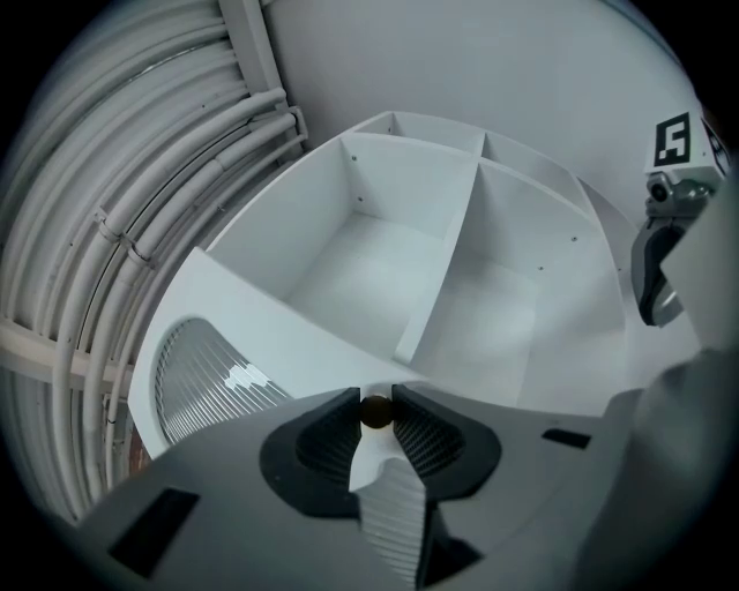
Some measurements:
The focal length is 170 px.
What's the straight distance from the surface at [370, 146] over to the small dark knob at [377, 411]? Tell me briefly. It comes to 18.5in.
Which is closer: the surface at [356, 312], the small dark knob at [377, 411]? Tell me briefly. The small dark knob at [377, 411].
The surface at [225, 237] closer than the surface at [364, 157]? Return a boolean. True
